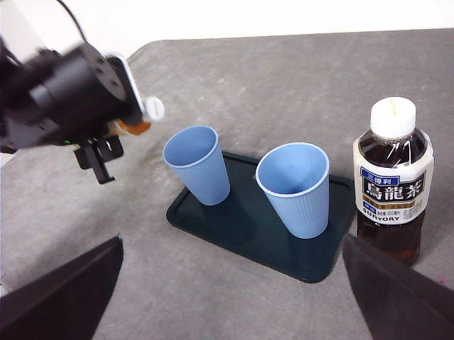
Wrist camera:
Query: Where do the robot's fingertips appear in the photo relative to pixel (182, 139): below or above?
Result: below
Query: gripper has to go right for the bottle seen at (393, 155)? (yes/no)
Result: yes
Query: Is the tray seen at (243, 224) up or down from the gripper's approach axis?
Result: down
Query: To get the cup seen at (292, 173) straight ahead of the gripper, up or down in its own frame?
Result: down
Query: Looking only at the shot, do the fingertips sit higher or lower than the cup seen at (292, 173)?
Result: lower
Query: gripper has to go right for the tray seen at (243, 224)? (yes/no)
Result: yes
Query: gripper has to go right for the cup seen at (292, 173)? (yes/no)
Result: yes
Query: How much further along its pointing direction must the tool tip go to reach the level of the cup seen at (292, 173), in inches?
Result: 11 inches
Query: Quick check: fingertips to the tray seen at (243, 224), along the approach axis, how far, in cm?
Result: 29 centimetres
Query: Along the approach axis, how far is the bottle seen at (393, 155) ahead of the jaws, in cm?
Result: 13 centimetres
